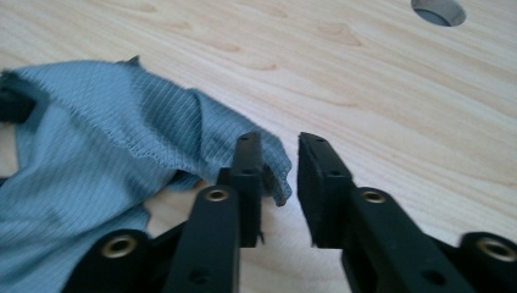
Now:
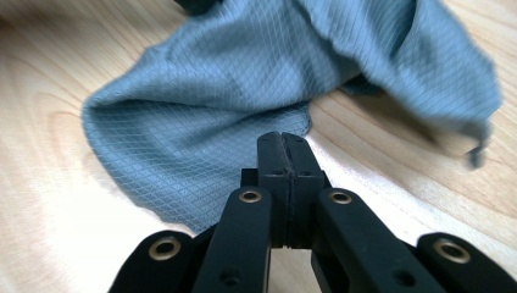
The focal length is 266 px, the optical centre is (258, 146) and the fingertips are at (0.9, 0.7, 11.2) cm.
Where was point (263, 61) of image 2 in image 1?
[85, 186]
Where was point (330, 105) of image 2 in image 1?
[173, 198]
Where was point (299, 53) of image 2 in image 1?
[119, 168]
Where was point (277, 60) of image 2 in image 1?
[99, 180]
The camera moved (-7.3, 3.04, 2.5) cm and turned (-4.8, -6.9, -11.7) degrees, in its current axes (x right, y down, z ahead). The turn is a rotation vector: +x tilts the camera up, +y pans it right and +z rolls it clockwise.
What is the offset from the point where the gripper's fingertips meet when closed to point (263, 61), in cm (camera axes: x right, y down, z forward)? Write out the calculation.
Same point in image 1: (85, 186)
Lens distortion: small
Without the rotation = (85, 186) rotated by (4.8, 6.9, 11.7) degrees = (126, 132)
Disparity in x = 126 − 263 = -137 px
Pixels from centre = 126 − 258 = -132 px
Depth = (focal length × move right − pixels from centre × move ahead) / disparity = (266 × (-7.3) − (-132) × 2.5) / (-137) = (-1941.8 − (-330)) / (-137) = -1611.8 / (-137) = 11.8 cm
Right of the camera = (x − centre x) × depth / focal length = (263 − 258) × 11.8 / 266 = 0.2 cm
Down from the camera = (y − centre y) × depth / focal length = (61 − 146) × 11.8 / 266 = -3.8 cm
From the fingertips = (right, down, depth) − fingertips = (0.2, -3.8, 11.8) − (0.9, 0.7, 11.2) = (-0.7, -4.5, 0.6) cm
Would closing now pinch that exact spot? no
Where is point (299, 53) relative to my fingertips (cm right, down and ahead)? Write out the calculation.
Same point in image 1: (119, 168)
Lens distortion: small
Without the rotation = (119, 168) rotated by (4.8, 6.9, 11.7) degrees = (158, 121)
Disparity in x = 158 − 299 = -141 px
Pixels from centre = 158 − 258 = -100 px
Depth = (focal length × move right − pixels from centre × move ahead) / disparity = (266 × (-7.3) − (-100) × 2.5) / (-141) = (-1941.8 − (-250)) / (-141) = -1691.8 / (-141) = 12.0 cm
Right of the camera = (x − centre x) × depth / focal length = (299 − 258) × 12.0 / 266 = 1.8 cm
Down from the camera = (y − centre y) × depth / focal length = (53 − 146) × 12.0 / 266 = -4.2 cm
From the fingertips = (right, down, depth) − fingertips = (1.8, -4.2, 12.0) − (0.9, 0.7, 11.2) = (0.9, -4.9, 0.8) cm
Would closing now pinch that exact spot? no
